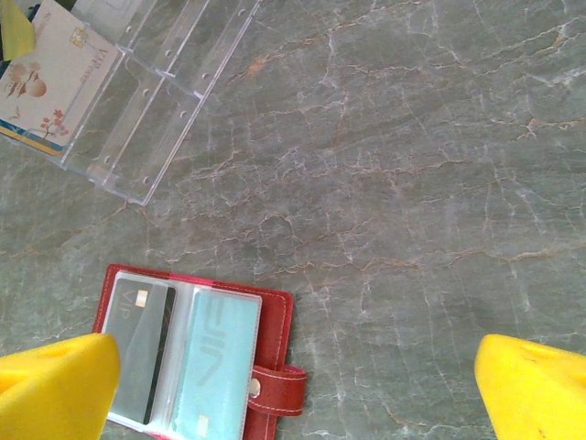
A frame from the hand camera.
Operator: What's the camera's distance to the card holder at <197, 357>? [cm] Roughly is fine.
Robot: 22
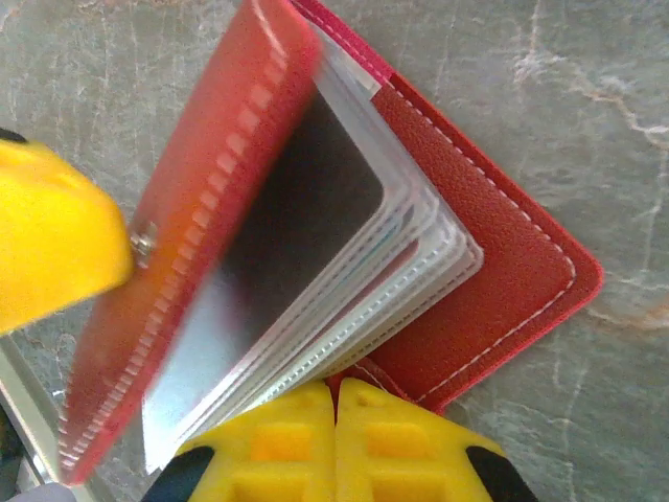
Operator: What's the camera's distance to the surface at <388, 428>? [cm] Roughly is fine.
Robot: 7
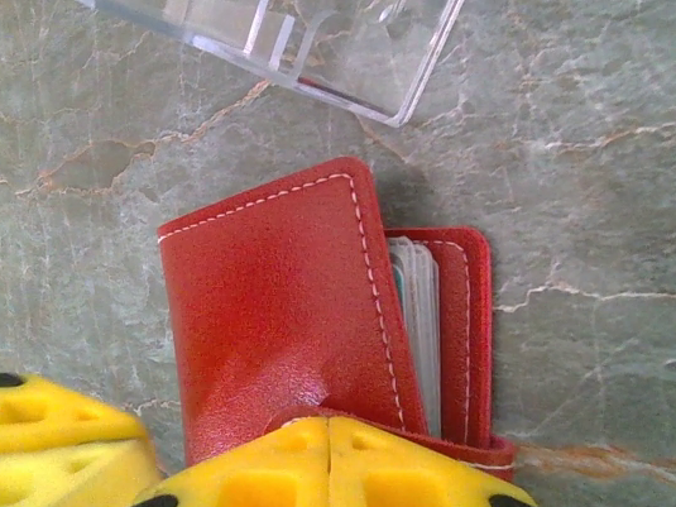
Operator: What's the camera's distance to the surface at <359, 15>? [cm] Roughly is fine.
Robot: 11
